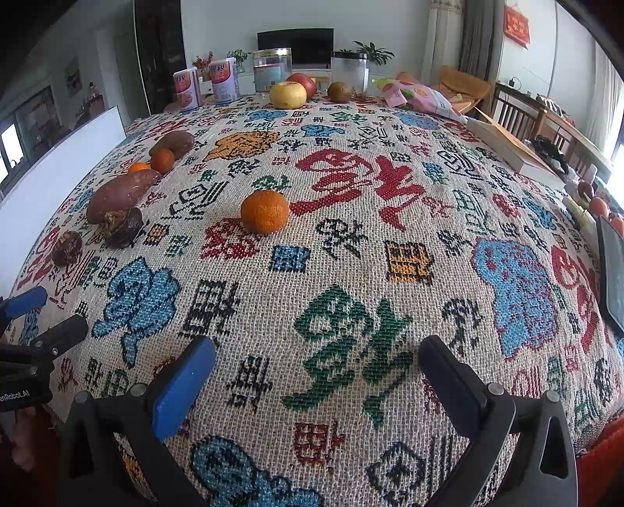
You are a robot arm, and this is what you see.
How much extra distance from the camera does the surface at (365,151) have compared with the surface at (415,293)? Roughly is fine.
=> 11 centimetres
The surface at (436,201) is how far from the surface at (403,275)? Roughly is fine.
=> 10 centimetres
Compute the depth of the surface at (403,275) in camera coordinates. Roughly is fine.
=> 14 centimetres
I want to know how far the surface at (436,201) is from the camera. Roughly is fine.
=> 19 centimetres
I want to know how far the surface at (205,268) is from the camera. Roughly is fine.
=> 14 centimetres
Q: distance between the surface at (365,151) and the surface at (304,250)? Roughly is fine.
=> 16 centimetres
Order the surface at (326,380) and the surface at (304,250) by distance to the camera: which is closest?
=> The surface at (326,380)
